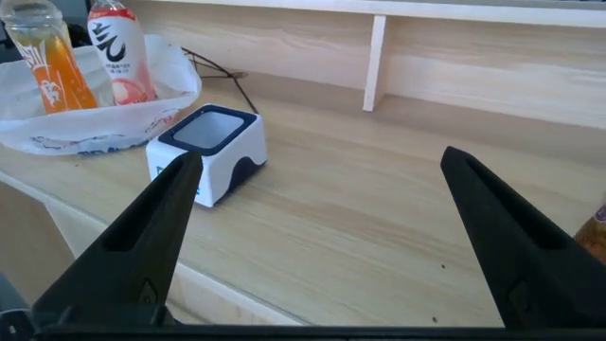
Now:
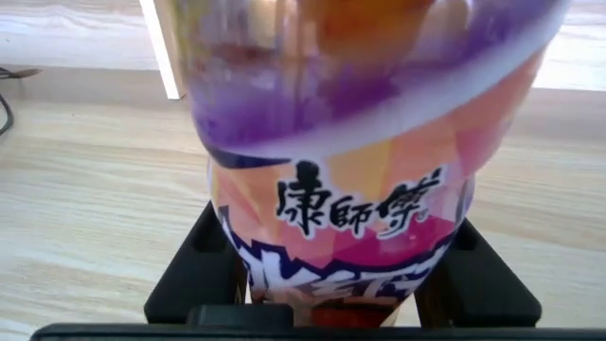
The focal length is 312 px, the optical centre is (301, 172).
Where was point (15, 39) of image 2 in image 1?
[235, 50]
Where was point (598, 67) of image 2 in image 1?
out of view
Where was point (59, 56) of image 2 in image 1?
[263, 65]
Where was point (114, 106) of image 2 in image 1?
[320, 108]
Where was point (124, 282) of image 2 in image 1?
[406, 226]
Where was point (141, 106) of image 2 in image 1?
[341, 111]
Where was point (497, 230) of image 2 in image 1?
out of view
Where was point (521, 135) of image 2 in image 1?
out of view
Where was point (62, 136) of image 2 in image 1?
[297, 127]
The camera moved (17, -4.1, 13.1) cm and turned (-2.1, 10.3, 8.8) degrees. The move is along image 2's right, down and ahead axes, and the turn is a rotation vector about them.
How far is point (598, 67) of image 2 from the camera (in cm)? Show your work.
Match in image 1: out of view, so can't triangulate
Depth by eye ~ 37.3 cm
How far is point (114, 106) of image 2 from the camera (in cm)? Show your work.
Match in image 1: (320, 108)
Lens distortion: small
Without the rotation = (320, 108) rotated by (2.1, -10.3, -8.8) degrees = (253, 98)
Disparity in x = 253 - 114 = 139 px
Pixels from centre = 253 - 301 = -48 px
Depth = (focal length * move right - pixels from centre * move ahead) / disparity = (312 * 17 - (-48) * 13.1) / 139 = (5304 - (-628.8)) / 139 = 5932.8 / 139 = 42.7 cm
